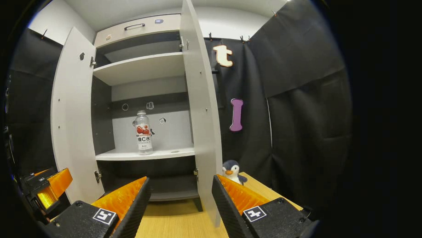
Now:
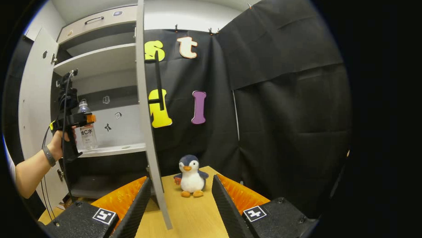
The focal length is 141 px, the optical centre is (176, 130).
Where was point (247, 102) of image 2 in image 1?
[280, 110]
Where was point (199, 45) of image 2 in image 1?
[234, 53]
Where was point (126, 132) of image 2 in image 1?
[171, 137]
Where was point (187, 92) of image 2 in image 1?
[225, 100]
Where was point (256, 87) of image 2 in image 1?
[287, 95]
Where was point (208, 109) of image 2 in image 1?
[244, 117]
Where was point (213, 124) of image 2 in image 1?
[249, 131]
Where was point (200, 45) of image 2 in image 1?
[234, 53]
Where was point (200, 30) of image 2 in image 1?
[233, 38]
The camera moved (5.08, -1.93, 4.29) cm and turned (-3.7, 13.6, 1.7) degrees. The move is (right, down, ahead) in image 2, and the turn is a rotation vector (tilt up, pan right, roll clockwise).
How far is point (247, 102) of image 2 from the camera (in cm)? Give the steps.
Same point in image 1: (280, 110)
Lens distortion: too large to triangulate
Estimated depth ≈ 101.3 cm
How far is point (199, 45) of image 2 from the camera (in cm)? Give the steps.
Same point in image 1: (234, 53)
Lens distortion: too large to triangulate
Estimated depth ≈ 106.0 cm
